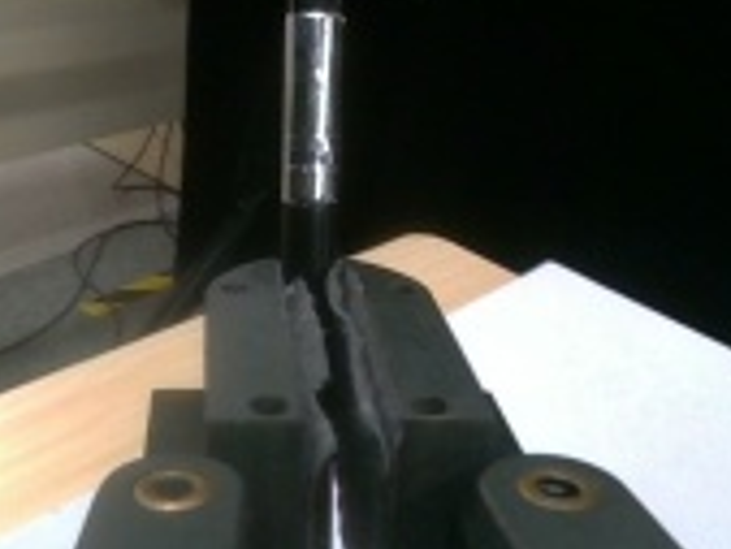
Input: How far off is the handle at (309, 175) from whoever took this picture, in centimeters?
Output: 10.9 cm from the camera.
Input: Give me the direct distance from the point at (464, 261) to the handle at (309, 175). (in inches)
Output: Around 22.8 in, point to point.
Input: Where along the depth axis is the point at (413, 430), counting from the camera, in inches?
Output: Approximately 3.1 in.
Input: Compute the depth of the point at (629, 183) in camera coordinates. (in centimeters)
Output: About 115.5 cm.
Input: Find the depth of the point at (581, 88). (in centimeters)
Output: It's 117.3 cm away.
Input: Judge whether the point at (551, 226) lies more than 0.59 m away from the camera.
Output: Yes
